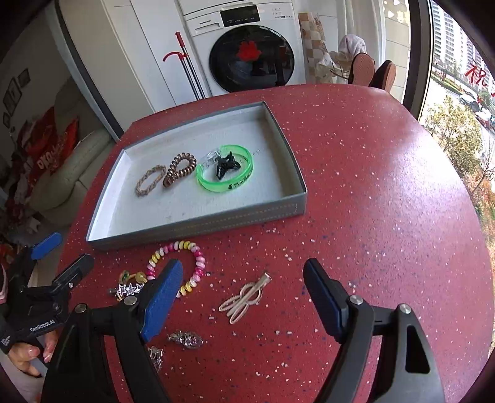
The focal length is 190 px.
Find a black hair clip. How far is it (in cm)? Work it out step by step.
Pixel: (227, 162)
Edges: (216, 171), (235, 159)
Apparent span = sqrt((235 - 216)**2 + (171 - 159)**2) = 22 px
Physical span ~ 2.7 cm
Depth = focal length * physical span / apparent span = 190 * 2.7 / 22 = 23.3 cm
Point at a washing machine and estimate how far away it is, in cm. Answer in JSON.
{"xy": [232, 63], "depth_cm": 85.5}
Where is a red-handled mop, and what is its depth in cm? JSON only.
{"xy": [184, 55], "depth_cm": 65.5}
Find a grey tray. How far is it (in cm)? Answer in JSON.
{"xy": [182, 210], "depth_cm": 22.8}
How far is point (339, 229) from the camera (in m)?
0.176
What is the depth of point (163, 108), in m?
0.947
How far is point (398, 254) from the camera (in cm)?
14.3
